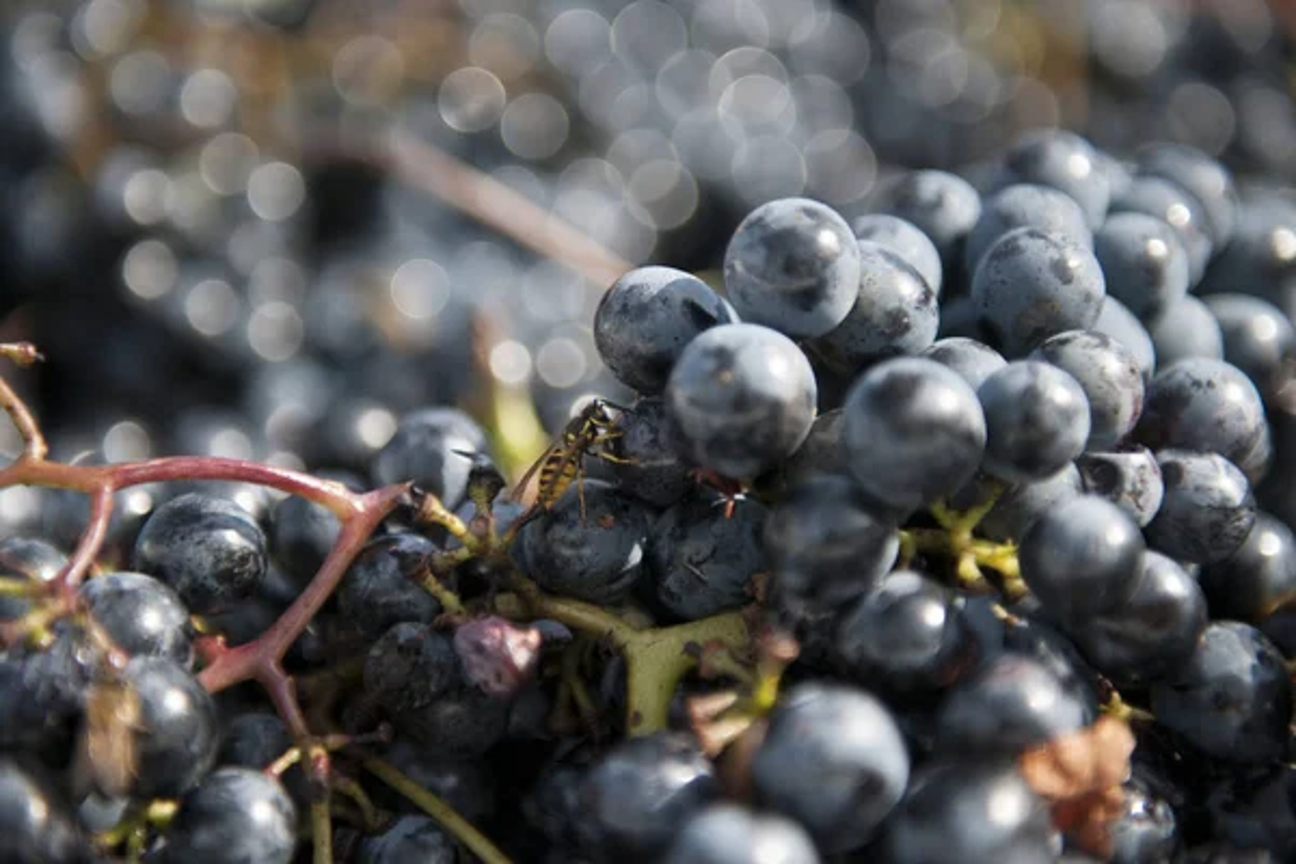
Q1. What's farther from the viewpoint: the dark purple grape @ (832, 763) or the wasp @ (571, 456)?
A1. the wasp

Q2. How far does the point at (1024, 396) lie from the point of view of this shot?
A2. 18.8 cm

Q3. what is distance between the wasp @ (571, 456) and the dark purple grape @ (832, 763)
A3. 4.3 cm

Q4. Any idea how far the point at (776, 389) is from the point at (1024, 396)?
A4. 2.2 cm

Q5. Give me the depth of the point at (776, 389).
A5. 18.6 cm

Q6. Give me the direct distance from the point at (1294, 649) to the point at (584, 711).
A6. 7.1 cm

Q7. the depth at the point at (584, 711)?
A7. 20.0 cm

